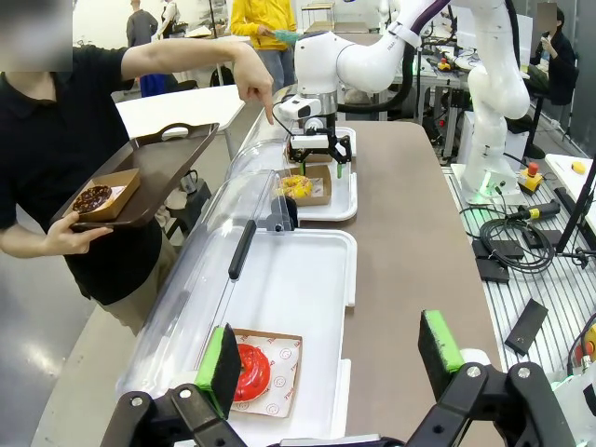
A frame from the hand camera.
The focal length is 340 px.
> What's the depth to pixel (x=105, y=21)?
It's about 135 inches away.
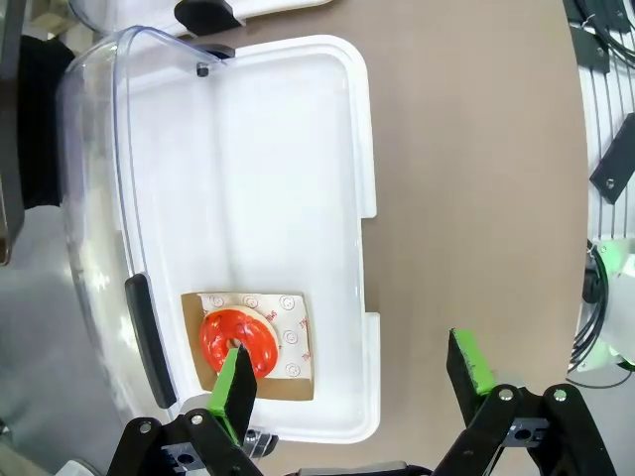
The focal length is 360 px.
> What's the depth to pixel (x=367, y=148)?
It's about 13 inches away.
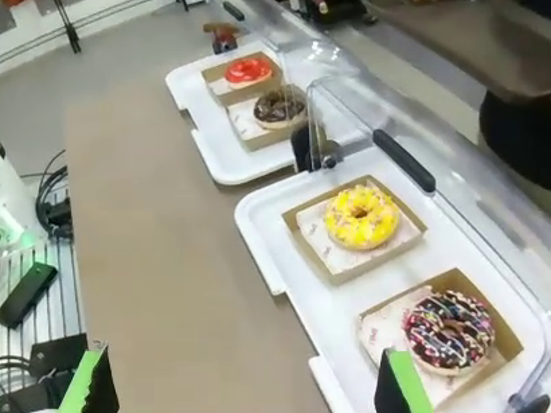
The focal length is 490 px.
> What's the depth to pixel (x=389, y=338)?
It's about 19 inches away.
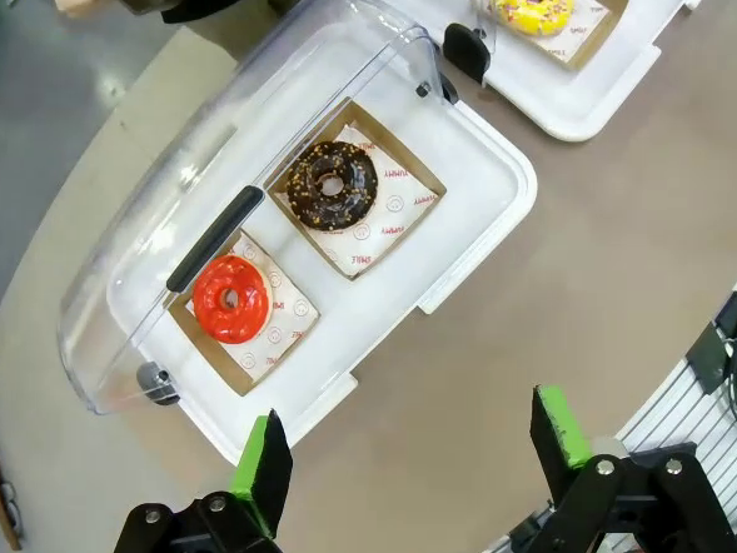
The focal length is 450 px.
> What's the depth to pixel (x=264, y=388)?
It's about 19 inches away.
